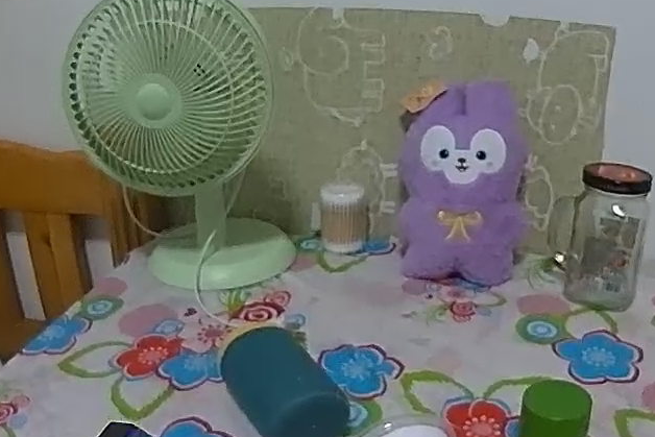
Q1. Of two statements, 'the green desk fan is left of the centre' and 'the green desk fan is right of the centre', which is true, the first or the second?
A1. The first

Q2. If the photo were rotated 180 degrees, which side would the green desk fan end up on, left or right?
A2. Right

